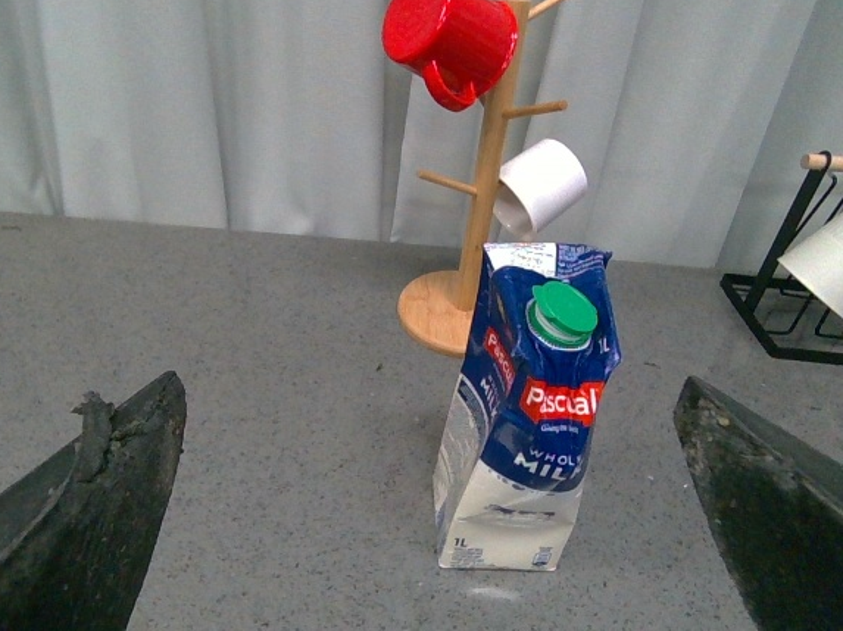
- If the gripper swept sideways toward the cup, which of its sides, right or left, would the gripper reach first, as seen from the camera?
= left
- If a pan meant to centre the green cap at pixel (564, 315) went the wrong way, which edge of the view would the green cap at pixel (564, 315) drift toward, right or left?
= right
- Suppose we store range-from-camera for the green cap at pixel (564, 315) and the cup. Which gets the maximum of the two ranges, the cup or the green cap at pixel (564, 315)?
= the cup
